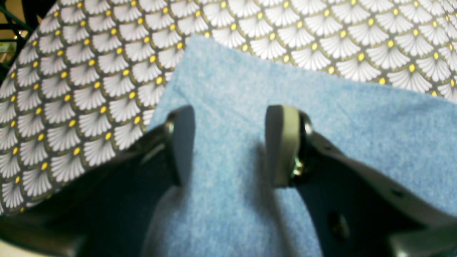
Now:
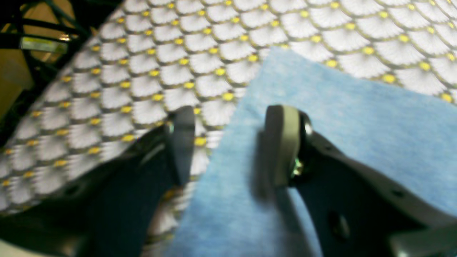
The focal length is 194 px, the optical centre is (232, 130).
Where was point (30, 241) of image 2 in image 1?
on the gripper
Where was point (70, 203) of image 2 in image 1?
on the gripper
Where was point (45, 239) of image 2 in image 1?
on the gripper
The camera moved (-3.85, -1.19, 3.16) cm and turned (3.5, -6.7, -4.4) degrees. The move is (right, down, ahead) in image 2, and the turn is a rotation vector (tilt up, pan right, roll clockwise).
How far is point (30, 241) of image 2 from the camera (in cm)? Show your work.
In image 1: it moves with the camera, so can't triangulate
Depth by eye ≈ 4.0 cm
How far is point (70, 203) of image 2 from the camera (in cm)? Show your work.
In image 1: it moves with the camera, so can't triangulate
Depth by eye ≈ 5.0 cm
